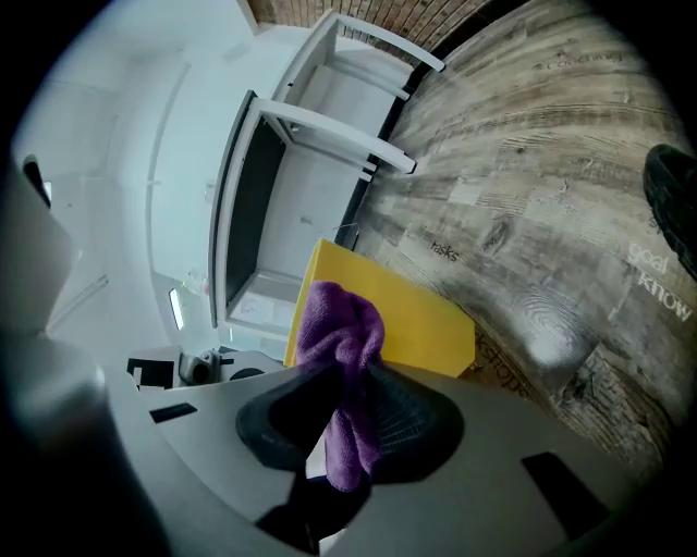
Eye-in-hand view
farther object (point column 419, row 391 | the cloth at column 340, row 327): cloth at column 340, row 327
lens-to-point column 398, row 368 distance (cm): 8.9
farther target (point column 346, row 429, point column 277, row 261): point column 277, row 261
